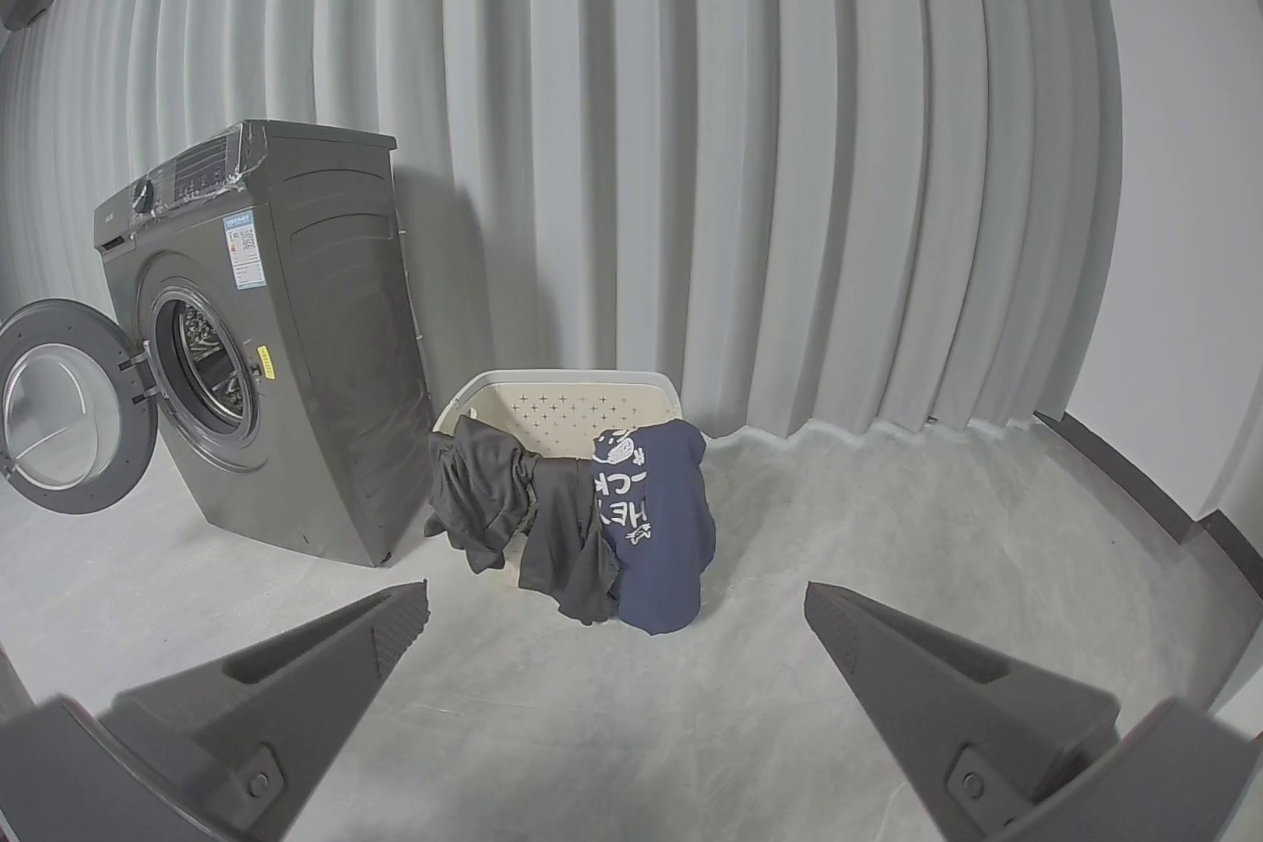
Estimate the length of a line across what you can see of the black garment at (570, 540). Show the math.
True size: about 11.8 cm
Opposite edges: (528, 538), (608, 543)
Size in the image = sqrt((608 - 528)^2 + (543 - 538)^2) = 80 px
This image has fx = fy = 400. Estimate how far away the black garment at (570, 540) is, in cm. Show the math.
Distance from the camera = focal length * true size / size in the image = 400 * 11.8 / 80 = 59.0 cm
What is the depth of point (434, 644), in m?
0.602
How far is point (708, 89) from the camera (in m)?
0.801
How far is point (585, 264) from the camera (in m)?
0.944
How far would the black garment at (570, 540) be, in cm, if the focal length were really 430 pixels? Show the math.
Distance from the camera = focal length * true size / size in the image = 430 * 11.8 / 80 = 63.4 cm
